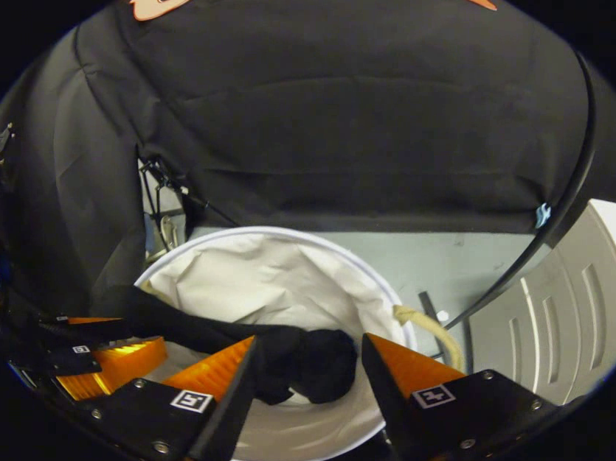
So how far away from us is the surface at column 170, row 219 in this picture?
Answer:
I'd say 95.3 cm.
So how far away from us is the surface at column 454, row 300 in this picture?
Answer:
I'd say 78.0 cm.
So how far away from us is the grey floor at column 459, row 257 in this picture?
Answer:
I'd say 91.7 cm.
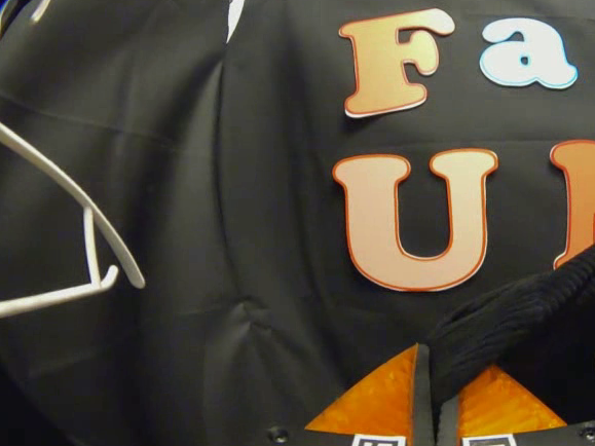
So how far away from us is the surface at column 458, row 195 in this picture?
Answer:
I'd say 52.8 cm.
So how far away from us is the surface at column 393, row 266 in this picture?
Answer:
I'd say 59.3 cm.
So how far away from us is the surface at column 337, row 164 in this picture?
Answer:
I'd say 62.3 cm.
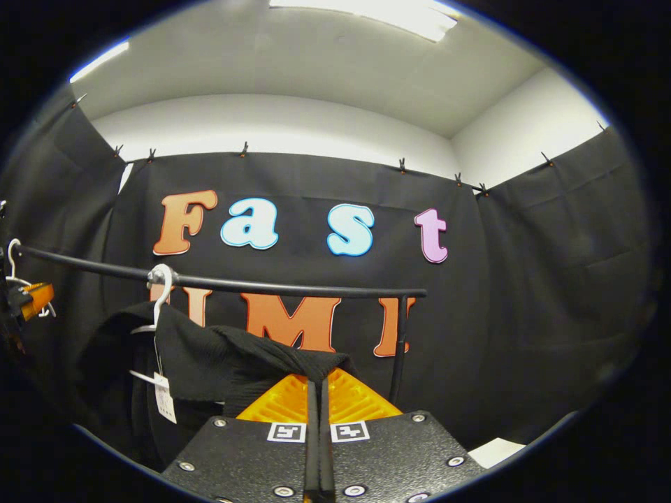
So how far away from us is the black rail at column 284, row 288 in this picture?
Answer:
I'd say 32.6 cm.
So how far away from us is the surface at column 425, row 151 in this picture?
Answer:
I'd say 221.2 cm.
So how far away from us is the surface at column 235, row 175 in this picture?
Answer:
I'd say 92.5 cm.
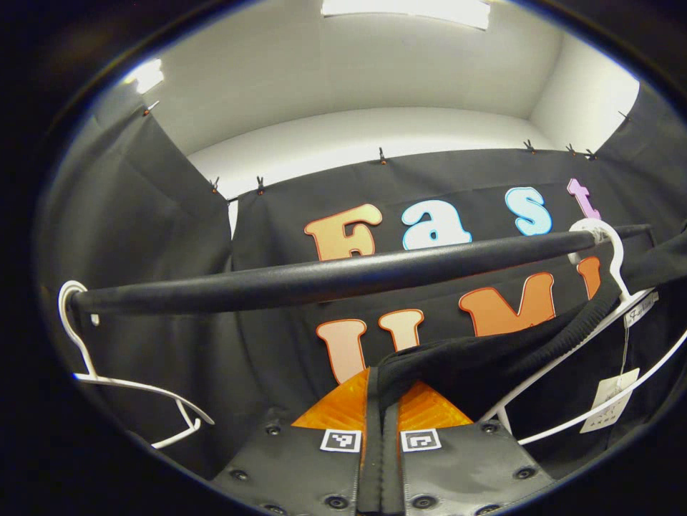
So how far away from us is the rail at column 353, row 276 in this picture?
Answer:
I'd say 8.1 cm.
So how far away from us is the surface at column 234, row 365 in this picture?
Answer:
I'd say 56.3 cm.
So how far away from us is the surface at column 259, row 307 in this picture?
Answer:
I'd say 8.2 cm.
